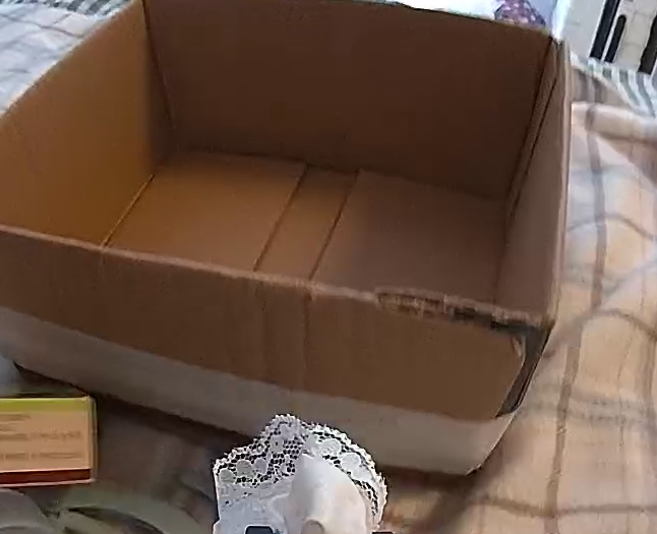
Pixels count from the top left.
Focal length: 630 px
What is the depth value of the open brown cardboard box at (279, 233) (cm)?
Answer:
32.9 centimetres
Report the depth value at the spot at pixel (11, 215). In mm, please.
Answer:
245 millimetres
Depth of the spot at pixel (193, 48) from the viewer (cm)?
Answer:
32.9 centimetres
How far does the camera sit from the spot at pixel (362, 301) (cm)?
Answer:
16.4 centimetres
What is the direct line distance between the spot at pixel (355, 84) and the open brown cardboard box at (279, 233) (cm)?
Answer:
8.9 centimetres
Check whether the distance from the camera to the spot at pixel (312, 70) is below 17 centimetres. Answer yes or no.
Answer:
no
